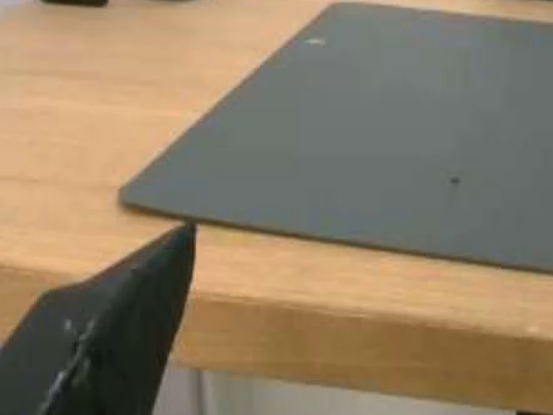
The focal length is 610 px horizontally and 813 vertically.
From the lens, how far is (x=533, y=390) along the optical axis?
0.591 feet

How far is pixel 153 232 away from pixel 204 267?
3.0cm

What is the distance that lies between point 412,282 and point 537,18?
1.396 feet

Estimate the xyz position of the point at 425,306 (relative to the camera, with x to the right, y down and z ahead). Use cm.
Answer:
(4.7, 2.3, 18.8)

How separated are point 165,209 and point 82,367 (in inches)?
5.99

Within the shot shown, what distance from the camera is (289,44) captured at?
446mm

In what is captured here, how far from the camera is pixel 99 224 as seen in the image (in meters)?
0.238

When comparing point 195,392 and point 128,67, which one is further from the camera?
point 195,392

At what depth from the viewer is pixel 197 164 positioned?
276mm

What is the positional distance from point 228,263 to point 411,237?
0.215 feet

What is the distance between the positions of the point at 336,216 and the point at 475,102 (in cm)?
14.8

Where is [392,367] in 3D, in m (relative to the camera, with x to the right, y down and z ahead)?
(0.037, 0.038, 0.191)

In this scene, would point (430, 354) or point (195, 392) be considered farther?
point (195, 392)

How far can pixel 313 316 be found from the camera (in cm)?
19.4

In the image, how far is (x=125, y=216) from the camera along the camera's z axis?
0.800 ft

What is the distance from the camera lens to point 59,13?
0.532 meters

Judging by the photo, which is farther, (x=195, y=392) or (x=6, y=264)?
(x=195, y=392)

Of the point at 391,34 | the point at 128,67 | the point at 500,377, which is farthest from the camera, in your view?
the point at 391,34

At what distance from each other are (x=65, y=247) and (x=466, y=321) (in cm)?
13.8

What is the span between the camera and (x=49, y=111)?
33.9 centimetres

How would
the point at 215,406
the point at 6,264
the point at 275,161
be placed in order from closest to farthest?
the point at 6,264, the point at 275,161, the point at 215,406

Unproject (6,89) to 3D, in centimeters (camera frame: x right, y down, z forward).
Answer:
(-14.6, -4.7, 37.0)

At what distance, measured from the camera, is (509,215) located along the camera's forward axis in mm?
229
